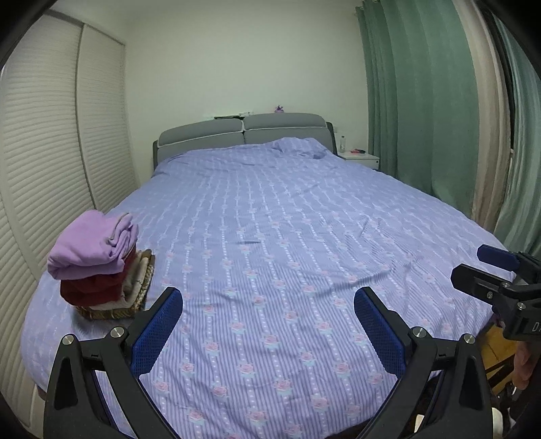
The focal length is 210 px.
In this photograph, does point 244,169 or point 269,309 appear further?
point 244,169

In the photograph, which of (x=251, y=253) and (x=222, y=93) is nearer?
(x=251, y=253)

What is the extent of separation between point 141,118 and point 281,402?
263.4 centimetres

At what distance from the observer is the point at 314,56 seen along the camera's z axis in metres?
1.711

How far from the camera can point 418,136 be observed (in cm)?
134.8

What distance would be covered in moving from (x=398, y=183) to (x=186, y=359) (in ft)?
3.790

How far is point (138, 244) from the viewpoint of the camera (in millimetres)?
569

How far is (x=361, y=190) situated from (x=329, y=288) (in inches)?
23.35

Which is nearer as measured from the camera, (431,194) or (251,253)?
(251,253)

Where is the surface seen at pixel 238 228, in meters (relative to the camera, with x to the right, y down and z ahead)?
(-0.083, -0.002, 0.601)

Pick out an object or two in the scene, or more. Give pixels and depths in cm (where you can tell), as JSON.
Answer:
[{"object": "bed", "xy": [304, 236], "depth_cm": 54.7}, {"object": "grey headboard", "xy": [243, 135], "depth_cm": 185.6}, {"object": "white nightstand", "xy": [360, 159]}, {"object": "louvred wardrobe", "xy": [44, 162]}]

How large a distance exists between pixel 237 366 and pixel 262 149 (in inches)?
62.81

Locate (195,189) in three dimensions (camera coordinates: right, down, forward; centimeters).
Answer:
(-36.2, -20.4, 99.6)

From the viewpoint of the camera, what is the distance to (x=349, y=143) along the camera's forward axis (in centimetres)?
226.4

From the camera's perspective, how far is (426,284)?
36.4 cm

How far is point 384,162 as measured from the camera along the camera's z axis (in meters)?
1.958

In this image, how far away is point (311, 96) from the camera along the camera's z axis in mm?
1960

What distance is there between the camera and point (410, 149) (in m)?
1.498
